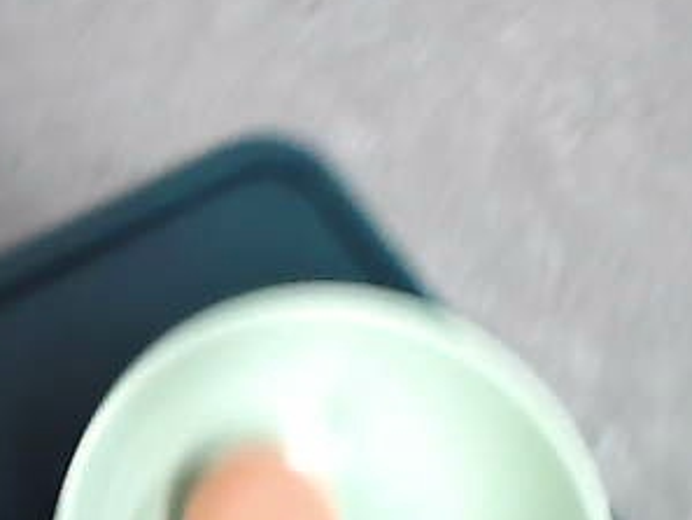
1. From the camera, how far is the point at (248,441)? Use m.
0.305 meters.
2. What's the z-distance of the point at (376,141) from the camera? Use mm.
386 millimeters.
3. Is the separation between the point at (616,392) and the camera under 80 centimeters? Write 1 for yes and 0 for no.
1
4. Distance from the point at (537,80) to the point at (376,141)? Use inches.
2.8 inches.
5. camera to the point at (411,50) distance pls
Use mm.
408 millimeters.
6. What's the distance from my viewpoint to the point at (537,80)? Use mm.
412 millimeters.
